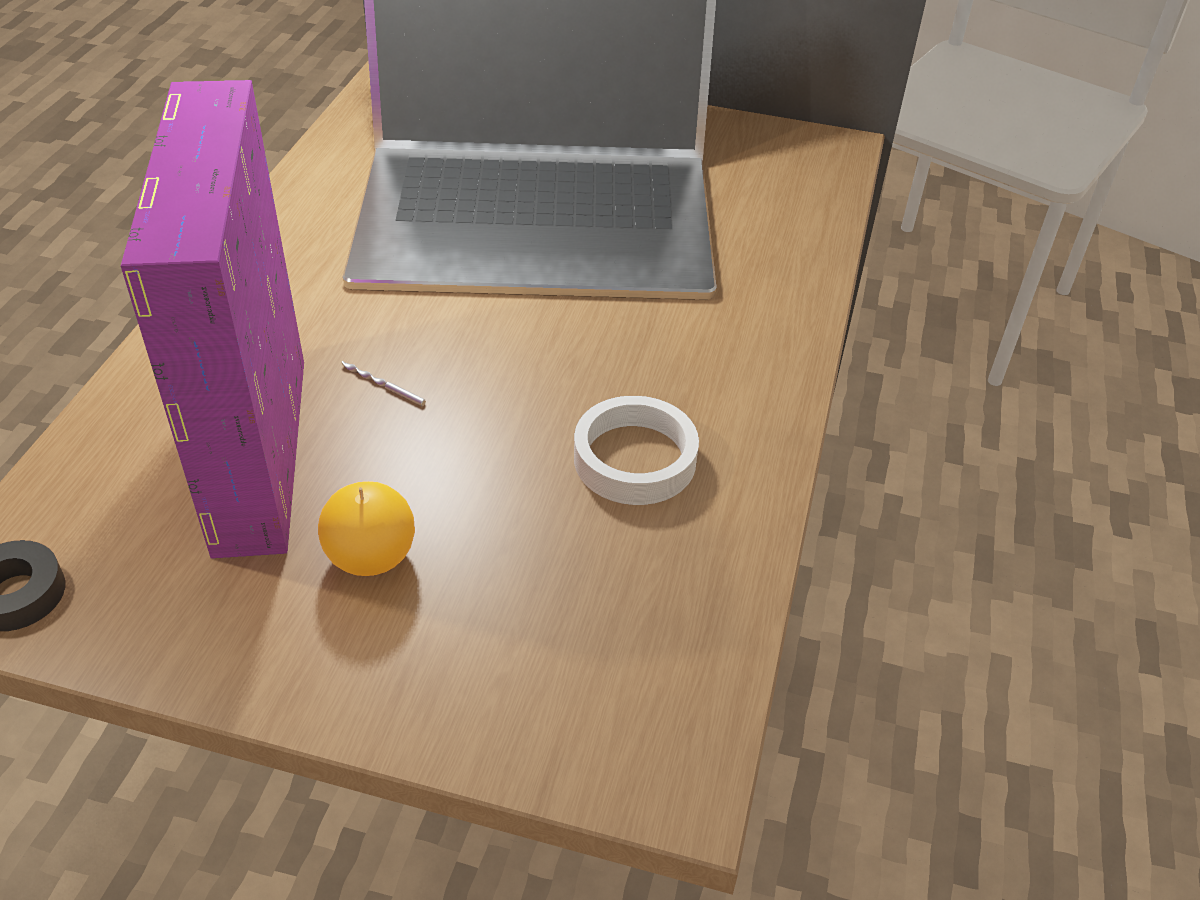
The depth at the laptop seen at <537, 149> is one hundred twenty-two centimetres.
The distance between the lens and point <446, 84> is one hundred nineteen centimetres.
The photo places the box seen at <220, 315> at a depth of seventy centimetres.
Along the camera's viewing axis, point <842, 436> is two hundred twenty-nine centimetres out.
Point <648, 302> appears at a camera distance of one hundred eight centimetres.
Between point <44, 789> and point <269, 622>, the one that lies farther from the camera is point <44, 789>.
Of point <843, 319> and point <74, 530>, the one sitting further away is point <843, 319>.
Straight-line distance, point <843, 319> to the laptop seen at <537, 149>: thirty-seven centimetres.
